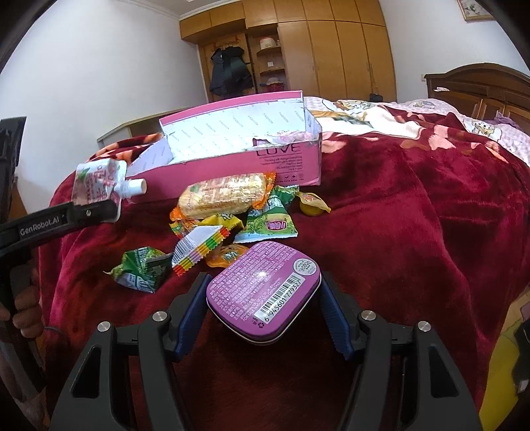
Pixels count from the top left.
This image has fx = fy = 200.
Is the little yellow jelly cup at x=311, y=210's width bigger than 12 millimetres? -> Yes.
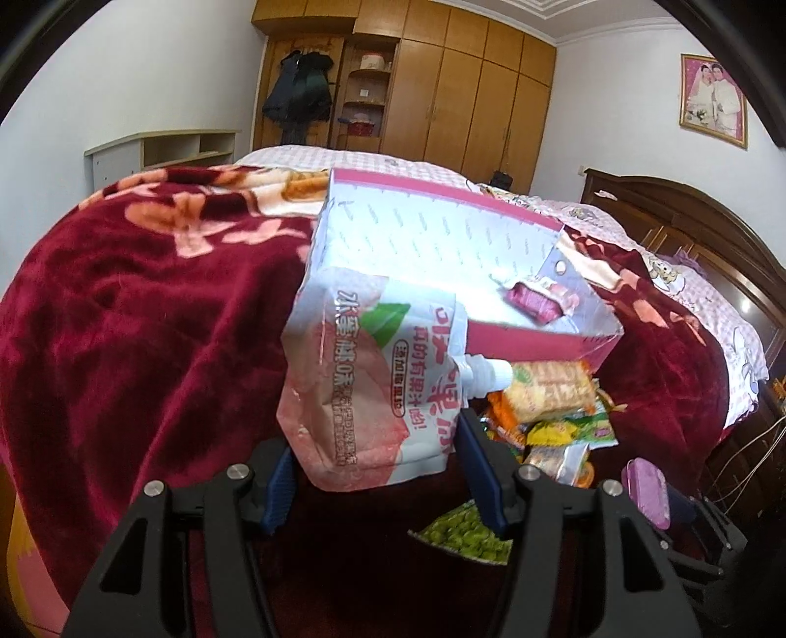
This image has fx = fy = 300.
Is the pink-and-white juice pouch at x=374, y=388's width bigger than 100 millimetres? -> No.
